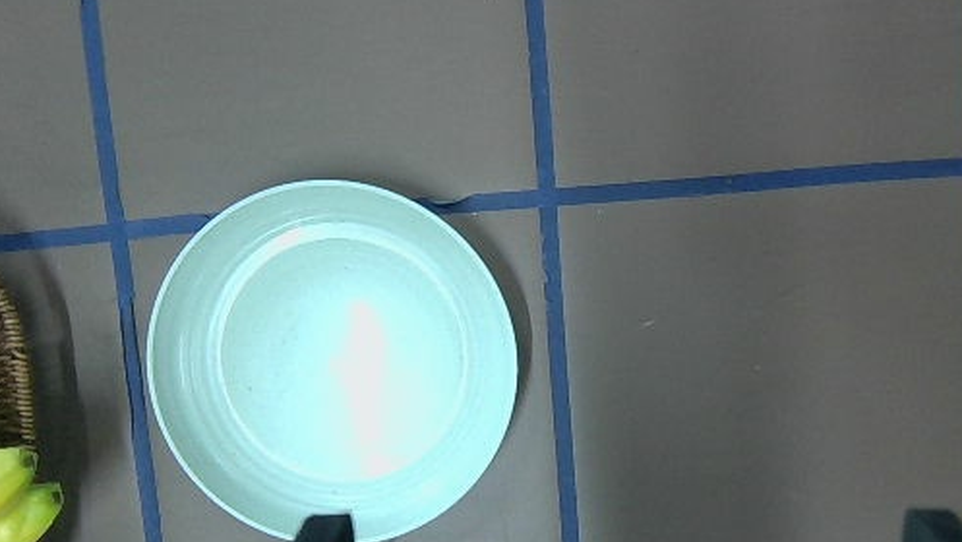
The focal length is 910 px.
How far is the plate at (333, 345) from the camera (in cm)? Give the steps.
Actual span ≈ 19.6 cm
Opposite edges: (148, 361), (515, 361)
Span in the image = 515 - 148 = 367 px
Distance = focal length × actual span / span in the image = 910 × 19.6 / 367 = 48.6 cm
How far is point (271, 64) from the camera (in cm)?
48.8
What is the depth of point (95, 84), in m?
0.49
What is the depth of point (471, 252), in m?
0.47
